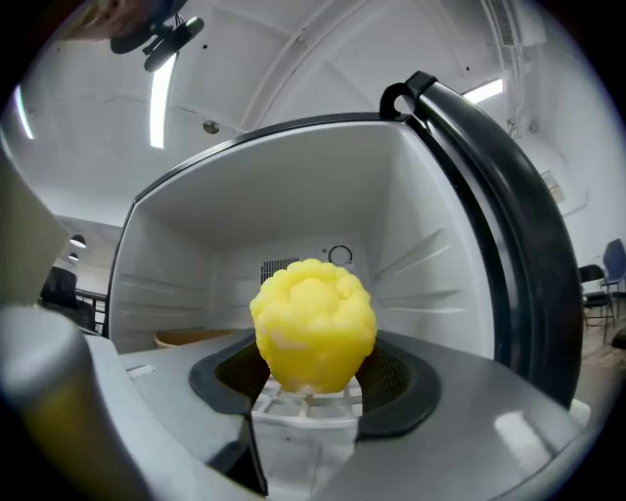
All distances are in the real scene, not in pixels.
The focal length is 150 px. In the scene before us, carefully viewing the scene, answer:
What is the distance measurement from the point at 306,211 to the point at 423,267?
17.2 cm

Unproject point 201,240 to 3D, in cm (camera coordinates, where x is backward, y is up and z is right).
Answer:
(-26.7, 2.7, -23.3)

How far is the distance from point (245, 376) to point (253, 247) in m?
0.278

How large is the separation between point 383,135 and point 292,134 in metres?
0.086

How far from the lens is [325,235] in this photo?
29.6cm

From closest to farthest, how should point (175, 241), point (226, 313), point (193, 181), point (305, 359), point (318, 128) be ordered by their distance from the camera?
point (305, 359), point (318, 128), point (193, 181), point (175, 241), point (226, 313)

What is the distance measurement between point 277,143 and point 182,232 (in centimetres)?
25.1

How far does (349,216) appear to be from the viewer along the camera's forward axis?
239mm

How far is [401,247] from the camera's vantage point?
14.1 centimetres

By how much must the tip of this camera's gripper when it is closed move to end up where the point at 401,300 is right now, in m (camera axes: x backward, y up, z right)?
(-0.042, -0.001, 0.107)

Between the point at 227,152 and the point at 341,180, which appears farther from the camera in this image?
the point at 341,180

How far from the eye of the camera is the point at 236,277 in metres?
0.304

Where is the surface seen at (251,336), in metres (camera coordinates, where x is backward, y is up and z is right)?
(-0.084, -0.054, -0.040)

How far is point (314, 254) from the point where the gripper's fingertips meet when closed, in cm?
19.4

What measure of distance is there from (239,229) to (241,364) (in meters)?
0.231

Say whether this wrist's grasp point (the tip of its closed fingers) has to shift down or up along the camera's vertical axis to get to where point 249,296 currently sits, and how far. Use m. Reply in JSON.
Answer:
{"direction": "down", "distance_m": 0.037}

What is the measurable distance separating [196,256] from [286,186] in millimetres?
255

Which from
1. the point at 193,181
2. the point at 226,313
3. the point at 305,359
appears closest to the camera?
the point at 305,359

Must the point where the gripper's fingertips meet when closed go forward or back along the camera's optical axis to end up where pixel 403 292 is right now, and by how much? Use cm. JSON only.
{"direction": "forward", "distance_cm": 3.6}

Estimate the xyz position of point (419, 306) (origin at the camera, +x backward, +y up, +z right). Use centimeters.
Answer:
(-11.3, -4.9, 9.6)

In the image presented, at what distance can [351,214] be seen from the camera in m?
0.234

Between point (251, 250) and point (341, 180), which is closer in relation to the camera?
point (341, 180)

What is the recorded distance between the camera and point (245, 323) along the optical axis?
271 millimetres

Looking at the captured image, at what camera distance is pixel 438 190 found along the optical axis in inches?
3.09

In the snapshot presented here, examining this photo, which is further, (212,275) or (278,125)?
(212,275)

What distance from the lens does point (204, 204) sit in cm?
17.8

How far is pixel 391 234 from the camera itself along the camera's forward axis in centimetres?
16.3
